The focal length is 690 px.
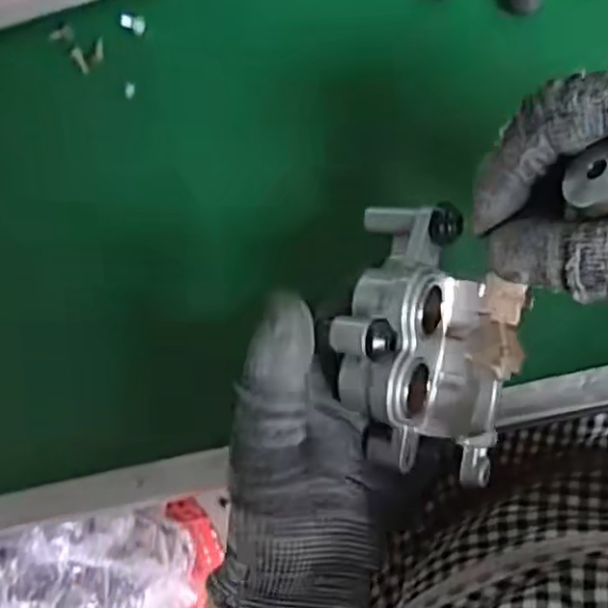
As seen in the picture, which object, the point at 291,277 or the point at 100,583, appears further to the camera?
the point at 100,583

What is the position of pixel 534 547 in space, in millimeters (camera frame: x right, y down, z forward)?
(118, 125, 333)

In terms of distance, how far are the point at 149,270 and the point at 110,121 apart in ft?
0.270

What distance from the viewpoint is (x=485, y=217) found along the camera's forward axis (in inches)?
9.04

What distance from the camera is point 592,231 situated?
202 mm

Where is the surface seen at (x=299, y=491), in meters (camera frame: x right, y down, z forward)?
(-0.002, 0.070, 0.252)

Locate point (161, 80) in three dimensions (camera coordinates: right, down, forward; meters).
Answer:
(-0.075, -0.119, 0.405)

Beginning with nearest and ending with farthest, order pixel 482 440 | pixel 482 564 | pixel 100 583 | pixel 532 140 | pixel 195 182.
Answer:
pixel 532 140, pixel 482 440, pixel 482 564, pixel 195 182, pixel 100 583

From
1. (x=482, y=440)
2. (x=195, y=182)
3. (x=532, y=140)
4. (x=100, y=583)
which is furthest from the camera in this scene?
(x=100, y=583)

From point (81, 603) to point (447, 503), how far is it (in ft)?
1.479

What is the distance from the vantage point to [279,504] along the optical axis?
0.246 m

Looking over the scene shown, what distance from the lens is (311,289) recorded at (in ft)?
1.196

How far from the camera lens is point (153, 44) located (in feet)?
1.336

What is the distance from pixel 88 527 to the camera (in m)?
0.752

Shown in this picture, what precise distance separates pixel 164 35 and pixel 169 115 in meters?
0.043

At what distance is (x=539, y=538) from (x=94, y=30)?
364 millimetres

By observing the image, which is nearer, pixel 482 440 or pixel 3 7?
pixel 482 440

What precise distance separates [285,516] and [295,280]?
15.3 cm

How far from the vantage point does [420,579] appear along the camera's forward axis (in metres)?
0.360

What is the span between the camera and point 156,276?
1.324ft

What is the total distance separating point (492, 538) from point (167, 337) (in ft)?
0.697

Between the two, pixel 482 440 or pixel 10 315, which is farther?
pixel 10 315

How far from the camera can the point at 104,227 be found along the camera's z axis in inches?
15.98
